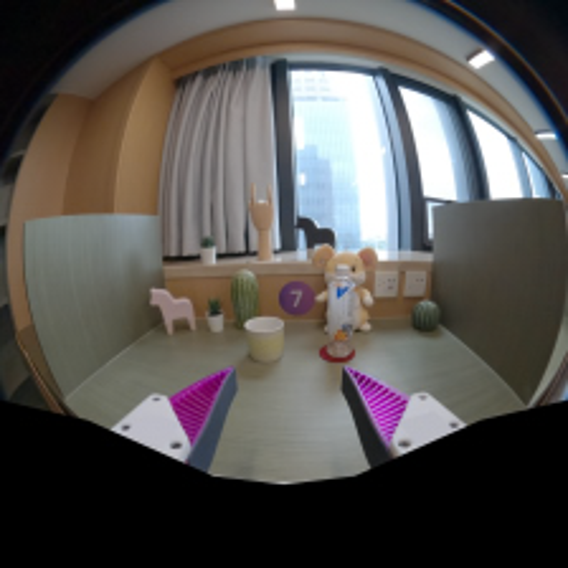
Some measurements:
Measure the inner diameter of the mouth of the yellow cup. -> Approximately 8.3cm
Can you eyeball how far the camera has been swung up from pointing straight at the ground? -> Approximately 77°
